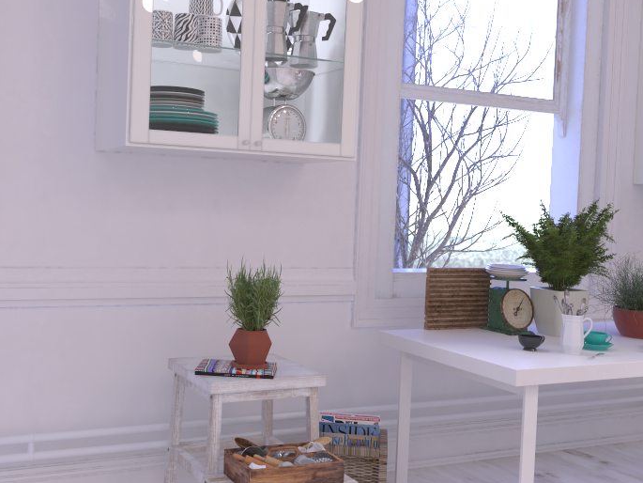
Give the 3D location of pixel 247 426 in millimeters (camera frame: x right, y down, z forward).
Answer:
(-285, 708, 3193)

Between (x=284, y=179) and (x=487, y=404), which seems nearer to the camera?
(x=284, y=179)

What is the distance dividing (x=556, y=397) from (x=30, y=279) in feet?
8.10

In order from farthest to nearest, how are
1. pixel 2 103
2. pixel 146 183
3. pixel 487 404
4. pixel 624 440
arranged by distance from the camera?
pixel 624 440, pixel 487 404, pixel 146 183, pixel 2 103

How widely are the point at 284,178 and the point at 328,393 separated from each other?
0.88 metres

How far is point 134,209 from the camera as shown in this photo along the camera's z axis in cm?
293

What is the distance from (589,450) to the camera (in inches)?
154

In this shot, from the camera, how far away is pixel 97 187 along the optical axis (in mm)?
2854

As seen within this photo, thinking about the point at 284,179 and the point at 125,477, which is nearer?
the point at 125,477

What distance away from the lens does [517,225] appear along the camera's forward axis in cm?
321

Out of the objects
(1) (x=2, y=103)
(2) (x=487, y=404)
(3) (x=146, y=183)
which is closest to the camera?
(1) (x=2, y=103)

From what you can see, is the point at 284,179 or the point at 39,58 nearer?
the point at 39,58

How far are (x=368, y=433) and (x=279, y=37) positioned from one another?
143cm

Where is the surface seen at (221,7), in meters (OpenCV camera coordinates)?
(-0.32, -0.74, 2.62)

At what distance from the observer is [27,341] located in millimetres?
2770

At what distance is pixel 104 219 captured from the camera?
288 cm

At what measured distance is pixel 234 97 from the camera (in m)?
2.66

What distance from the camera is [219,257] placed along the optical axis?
309 centimetres

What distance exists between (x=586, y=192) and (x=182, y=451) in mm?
2330

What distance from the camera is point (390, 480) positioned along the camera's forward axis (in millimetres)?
3329

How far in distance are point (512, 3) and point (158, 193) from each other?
1962 millimetres

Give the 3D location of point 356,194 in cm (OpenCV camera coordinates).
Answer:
(14, -19, 337)

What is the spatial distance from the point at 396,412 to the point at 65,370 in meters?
1.41
